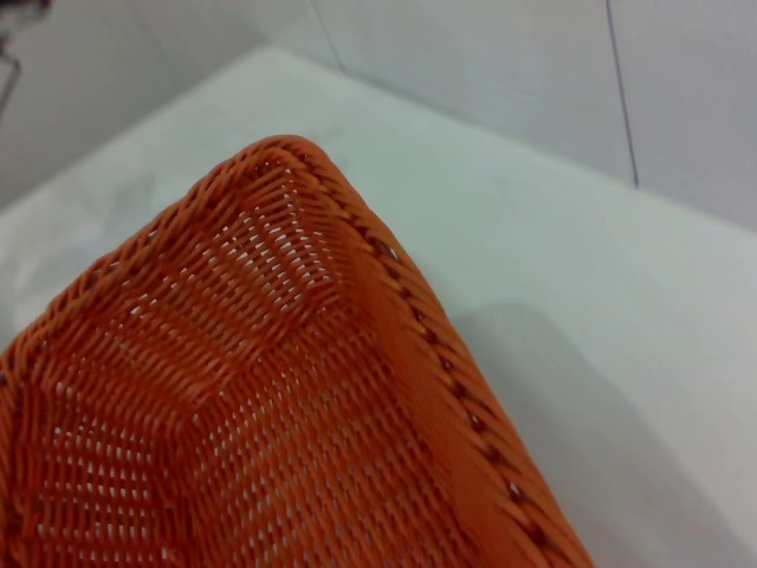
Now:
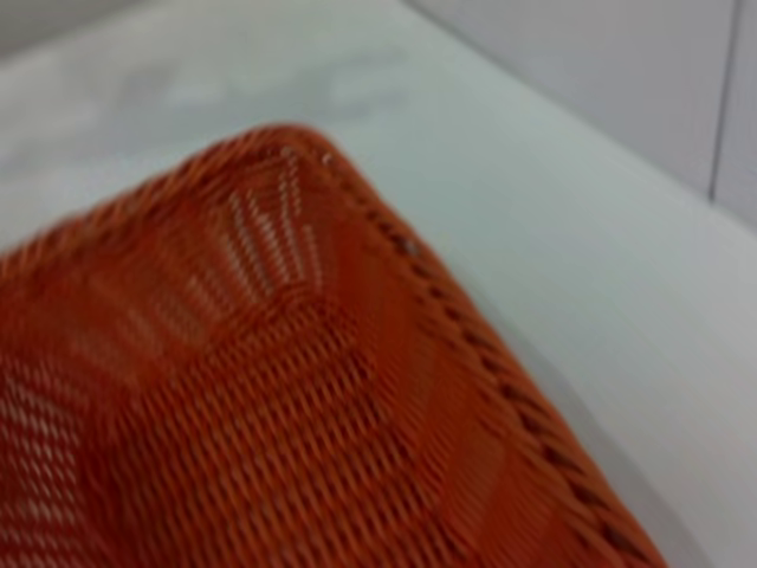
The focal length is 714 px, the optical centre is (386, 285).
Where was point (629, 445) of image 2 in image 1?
[616, 384]
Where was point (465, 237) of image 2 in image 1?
[462, 265]
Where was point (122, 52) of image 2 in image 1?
[146, 182]
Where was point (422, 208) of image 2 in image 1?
[424, 251]
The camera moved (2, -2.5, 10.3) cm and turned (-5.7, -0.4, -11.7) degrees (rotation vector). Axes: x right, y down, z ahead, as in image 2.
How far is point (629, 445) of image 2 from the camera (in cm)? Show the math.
Match in image 1: (616, 384)
Lens distortion: small
With the camera's turn undone = (616, 384) rotated by (5.7, 0.4, 11.7) degrees = (601, 357)
Disparity in y = 357 - 445 = -88 px
Pixels from centre = 357 - 285 = 72 px
Depth = (focal length * move down - pixels from centre * move ahead) / disparity = (714 * (-2.5) - 72 * 10.3) / (-88) = (-1785 - 741.6) / (-88) = -2526.6 / (-88) = 28.7 cm
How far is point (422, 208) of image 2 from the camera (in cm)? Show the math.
Match in image 1: (424, 251)
Lens distortion: small
With the camera's turn undone = (424, 251) rotated by (5.7, 0.4, 11.7) degrees = (443, 189)
Disparity in x = 443 - 422 = 21 px
Pixels from centre = 443 - 386 = 57 px
Depth = (focal length * move right - pixels from centre * move ahead) / disparity = (714 * 2 - 57 * 10.3) / 21 = (1428 - 587.1) / 21 = 840.9 / 21 = 40.0 cm
